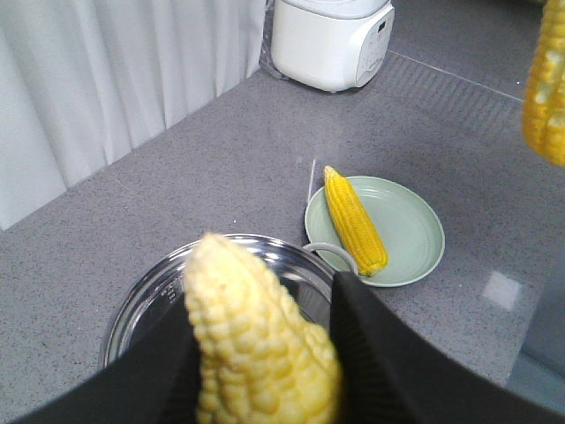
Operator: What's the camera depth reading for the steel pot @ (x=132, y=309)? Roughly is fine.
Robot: Around 411 mm.
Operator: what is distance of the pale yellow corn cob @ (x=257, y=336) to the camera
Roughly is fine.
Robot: Around 89 mm.
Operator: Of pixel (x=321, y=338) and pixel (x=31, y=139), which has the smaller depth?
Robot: Pixel (x=321, y=338).
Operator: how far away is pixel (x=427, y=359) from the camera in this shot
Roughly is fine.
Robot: Around 76 mm.
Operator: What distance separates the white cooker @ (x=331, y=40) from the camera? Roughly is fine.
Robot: Around 788 mm.
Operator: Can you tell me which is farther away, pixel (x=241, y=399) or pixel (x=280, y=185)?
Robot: Pixel (x=280, y=185).
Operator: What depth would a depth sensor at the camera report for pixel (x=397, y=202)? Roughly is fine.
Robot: Around 678 mm.
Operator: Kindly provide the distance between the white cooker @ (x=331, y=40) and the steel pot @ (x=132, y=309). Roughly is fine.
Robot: Around 588 mm.
